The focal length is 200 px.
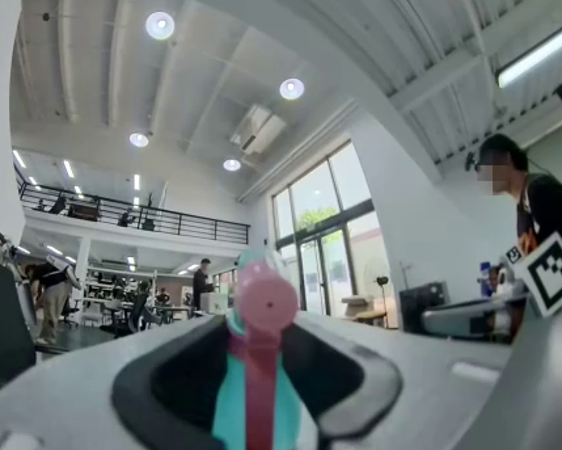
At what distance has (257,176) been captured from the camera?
21.475 feet

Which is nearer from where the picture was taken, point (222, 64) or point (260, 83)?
point (222, 64)

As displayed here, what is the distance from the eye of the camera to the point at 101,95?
325.6 cm

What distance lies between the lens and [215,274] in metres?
7.550

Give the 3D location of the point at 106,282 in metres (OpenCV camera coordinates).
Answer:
(-4.326, 1.552, 3.741)

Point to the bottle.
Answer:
(250, 417)

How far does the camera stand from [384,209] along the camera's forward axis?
3.523m

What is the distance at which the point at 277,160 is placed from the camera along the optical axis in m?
5.695

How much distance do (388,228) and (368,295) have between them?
1273mm

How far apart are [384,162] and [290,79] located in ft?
7.878

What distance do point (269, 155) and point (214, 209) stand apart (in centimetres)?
249.8

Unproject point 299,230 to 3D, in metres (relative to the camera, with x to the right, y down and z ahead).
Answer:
(0.509, 0.145, 5.483)

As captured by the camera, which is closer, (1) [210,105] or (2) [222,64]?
(2) [222,64]

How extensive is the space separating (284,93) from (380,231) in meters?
3.336

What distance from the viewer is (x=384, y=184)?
3.565m

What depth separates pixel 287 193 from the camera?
614.0 cm

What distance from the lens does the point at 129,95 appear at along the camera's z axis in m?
3.644

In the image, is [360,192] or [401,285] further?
[360,192]
